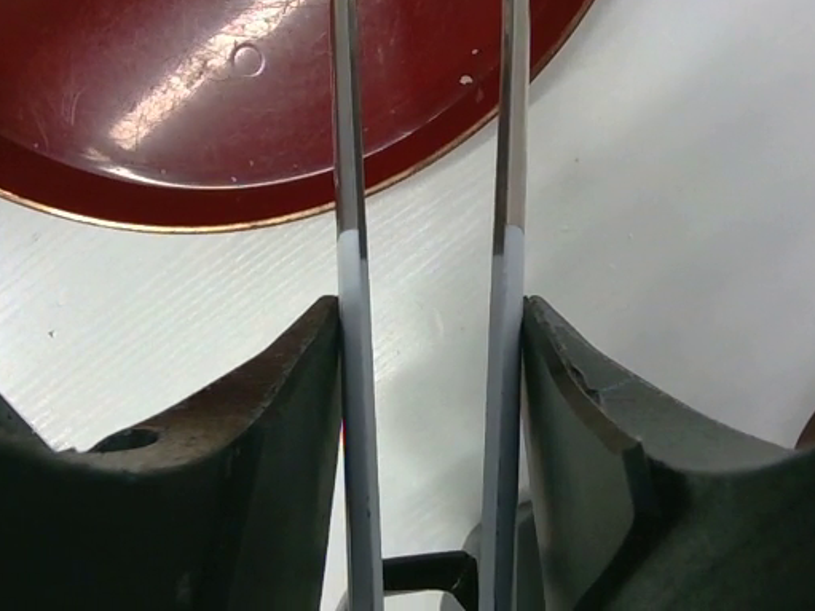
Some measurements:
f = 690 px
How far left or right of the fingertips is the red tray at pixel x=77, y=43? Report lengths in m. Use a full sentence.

Taken left-right from the claw, the red tray at pixel x=77, y=43 is located 0.122 meters left.

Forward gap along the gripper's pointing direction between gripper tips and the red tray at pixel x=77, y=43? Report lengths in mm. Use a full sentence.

Ignoring sideways offset, the red tray at pixel x=77, y=43 is ahead of the fingertips along the gripper's pointing direction by 115 millimeters.

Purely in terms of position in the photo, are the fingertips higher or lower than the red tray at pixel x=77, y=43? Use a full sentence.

The fingertips are lower in the photo.

